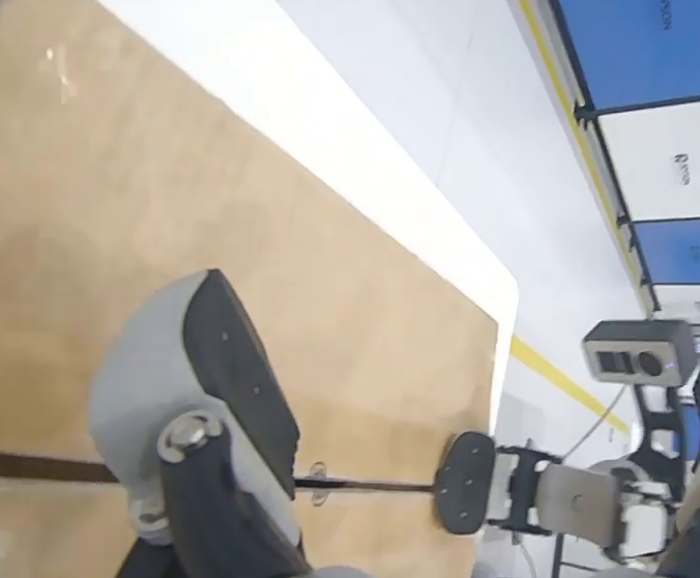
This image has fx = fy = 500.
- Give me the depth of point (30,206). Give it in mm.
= 141
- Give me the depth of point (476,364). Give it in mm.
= 331
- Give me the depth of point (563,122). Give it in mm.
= 2847
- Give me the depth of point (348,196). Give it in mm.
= 481
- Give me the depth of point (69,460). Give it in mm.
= 147
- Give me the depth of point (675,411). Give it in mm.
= 281
